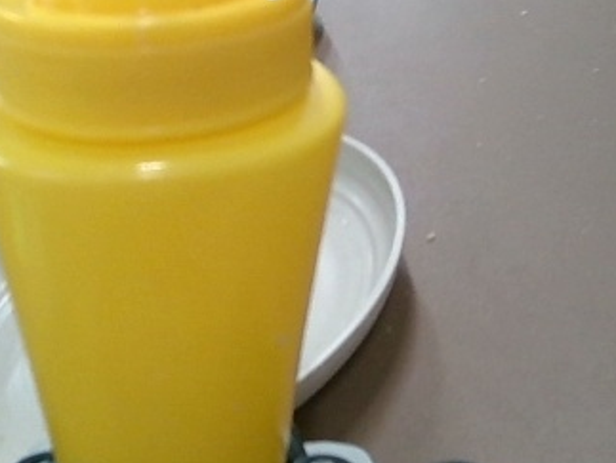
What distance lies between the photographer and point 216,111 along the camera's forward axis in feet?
0.261

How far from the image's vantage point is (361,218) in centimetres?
29.2

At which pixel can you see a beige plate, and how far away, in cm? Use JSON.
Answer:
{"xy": [340, 241], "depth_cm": 29.0}

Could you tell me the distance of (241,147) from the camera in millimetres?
81

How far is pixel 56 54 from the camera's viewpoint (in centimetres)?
7.5

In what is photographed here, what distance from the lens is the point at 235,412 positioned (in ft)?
0.319

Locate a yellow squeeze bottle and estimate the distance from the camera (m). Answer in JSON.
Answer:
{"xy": [153, 261], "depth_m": 0.082}

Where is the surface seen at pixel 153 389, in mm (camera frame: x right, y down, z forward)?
(-19, 19, 91)

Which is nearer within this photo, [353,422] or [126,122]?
[126,122]

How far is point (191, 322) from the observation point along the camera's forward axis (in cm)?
8.7

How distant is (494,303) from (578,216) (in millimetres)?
54

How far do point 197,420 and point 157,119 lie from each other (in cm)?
3.9

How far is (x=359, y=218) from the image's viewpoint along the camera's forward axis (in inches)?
11.54

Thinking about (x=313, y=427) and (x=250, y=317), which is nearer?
(x=250, y=317)

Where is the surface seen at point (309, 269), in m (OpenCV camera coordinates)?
(0.000, 0.005, 0.096)

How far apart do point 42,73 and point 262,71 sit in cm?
2.4

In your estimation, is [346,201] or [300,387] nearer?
[300,387]

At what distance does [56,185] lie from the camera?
78 mm
